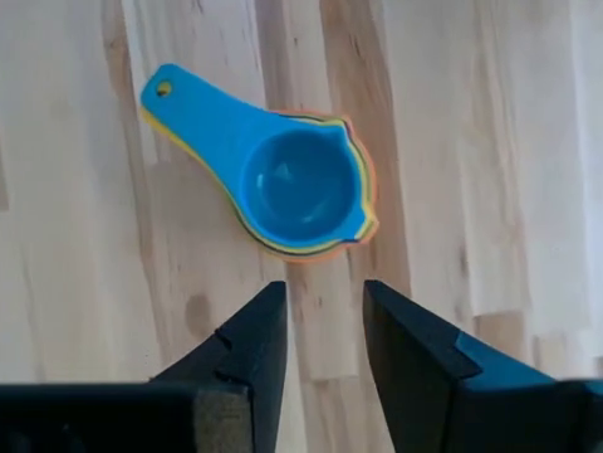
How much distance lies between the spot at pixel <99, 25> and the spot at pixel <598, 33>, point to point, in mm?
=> 352 millimeters.
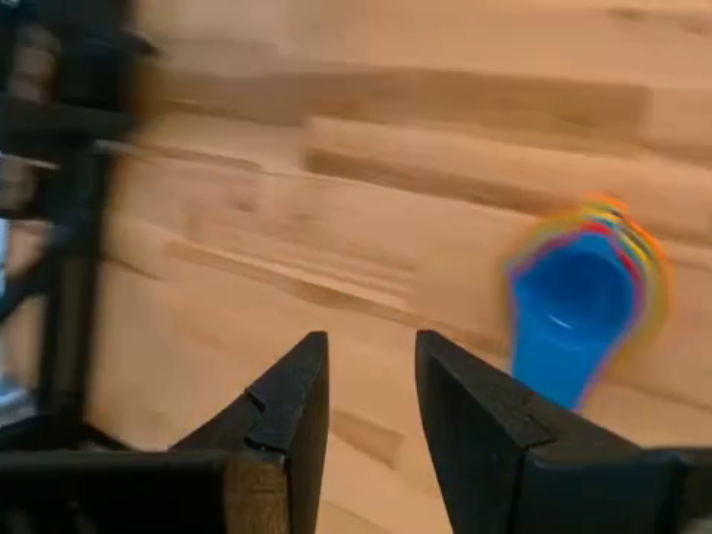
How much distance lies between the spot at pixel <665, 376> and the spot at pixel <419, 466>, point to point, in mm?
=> 180 millimeters.
